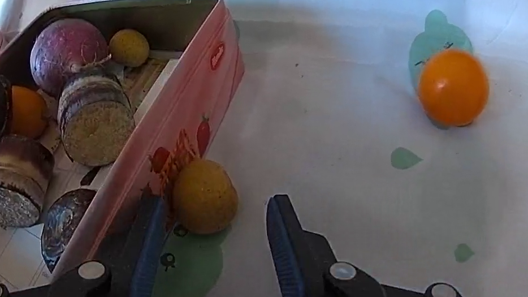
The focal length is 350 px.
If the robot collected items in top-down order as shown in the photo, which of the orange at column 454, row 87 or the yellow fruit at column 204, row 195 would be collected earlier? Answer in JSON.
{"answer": "the orange"}
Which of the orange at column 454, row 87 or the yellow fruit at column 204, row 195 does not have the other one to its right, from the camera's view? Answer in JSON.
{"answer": "the orange"}
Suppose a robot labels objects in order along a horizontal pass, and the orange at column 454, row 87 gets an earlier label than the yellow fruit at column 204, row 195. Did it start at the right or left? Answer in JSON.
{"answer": "right"}
